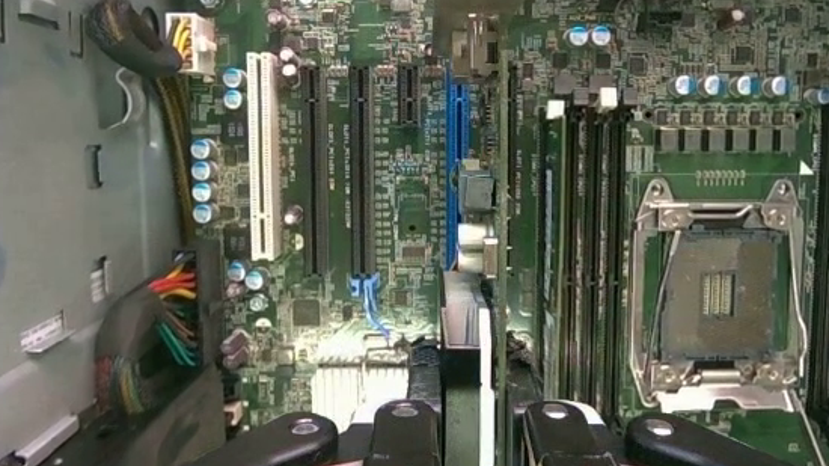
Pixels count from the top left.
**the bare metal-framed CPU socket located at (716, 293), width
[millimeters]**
Close to 75 mm.

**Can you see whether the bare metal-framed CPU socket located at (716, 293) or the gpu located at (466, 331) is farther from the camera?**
The bare metal-framed CPU socket is the farther one.

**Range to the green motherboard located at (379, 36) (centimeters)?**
The camera is 25 cm from the green motherboard located at (379, 36).

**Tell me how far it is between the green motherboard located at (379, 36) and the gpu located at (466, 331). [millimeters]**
154 mm

